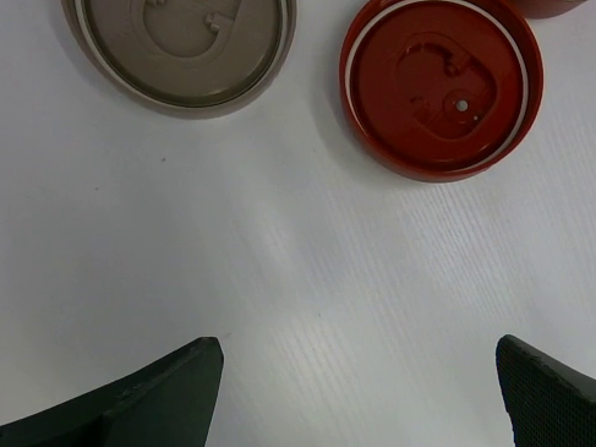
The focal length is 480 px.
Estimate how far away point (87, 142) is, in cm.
25.6
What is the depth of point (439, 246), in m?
0.313
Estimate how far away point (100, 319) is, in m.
0.269
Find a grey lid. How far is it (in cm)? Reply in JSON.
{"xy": [180, 48], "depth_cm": 25.6}
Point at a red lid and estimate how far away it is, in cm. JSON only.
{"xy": [441, 85], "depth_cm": 28.1}
